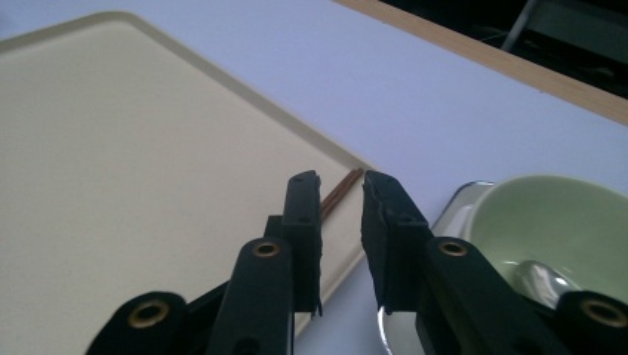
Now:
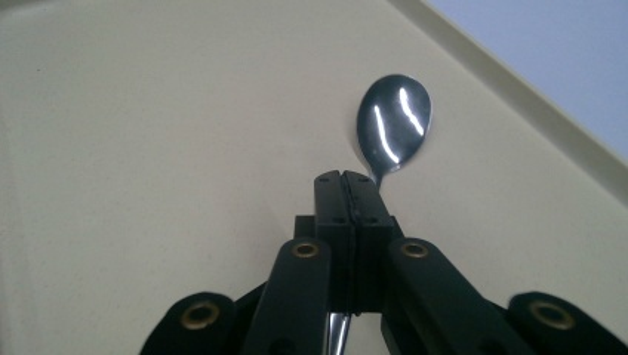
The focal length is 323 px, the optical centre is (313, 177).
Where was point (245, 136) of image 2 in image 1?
[66, 158]
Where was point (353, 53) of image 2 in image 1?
[150, 93]
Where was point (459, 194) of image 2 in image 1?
[217, 161]
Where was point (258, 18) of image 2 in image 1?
[76, 81]
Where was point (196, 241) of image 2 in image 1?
[28, 228]
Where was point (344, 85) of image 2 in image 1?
[142, 113]
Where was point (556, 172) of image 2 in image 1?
[279, 137]
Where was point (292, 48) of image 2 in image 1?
[104, 96]
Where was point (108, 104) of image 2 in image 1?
out of view
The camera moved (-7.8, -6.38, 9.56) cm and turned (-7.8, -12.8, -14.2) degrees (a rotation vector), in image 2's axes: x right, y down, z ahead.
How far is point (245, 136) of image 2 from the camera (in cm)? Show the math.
In image 1: (66, 158)
Lens distortion: small
With the camera's turn undone = (66, 158) rotated by (7.8, 12.8, 14.2) degrees = (175, 73)
Parallax in x = 175 - 245 = -70 px
Pixels from centre = 175 - 313 = -138 px
Depth = (focal length · move right - pixels from centre · move ahead) / parallax = (323 · (-7.8) - (-138) · 9.56) / (-70) = (-2519.4 - (-1319.28)) / (-70) = -1200.12 / (-70) = 17.1 cm
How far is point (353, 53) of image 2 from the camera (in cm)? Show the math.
In image 1: (150, 93)
Lens distortion: small
With the camera's turn undone = (150, 93) rotated by (7.8, 12.8, 14.2) degrees = (256, 24)
Parallax in x = 256 - 353 = -97 px
Pixels from centre = 256 - 313 = -57 px
Depth = (focal length · move right - pixels from centre · move ahead) / parallax = (323 · (-7.8) - (-57) · 9.56) / (-97) = (-2519.4 - (-544.92)) / (-97) = -1974.48 / (-97) = 20.4 cm
